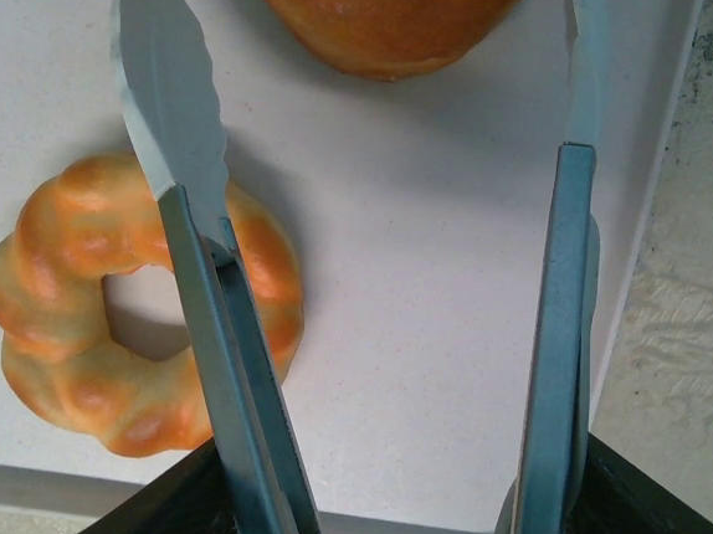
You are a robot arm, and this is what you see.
<question>If the doughnut at (71, 329) is to end up where the bun at (383, 30) is now, must it go right or left in the camera view?</question>
<answer>Right</answer>
<question>If this photo were flipped top-to-bottom, would the doughnut at (71, 329) appear to the right or left of the bun at (383, 30)?</question>
<answer>Left</answer>
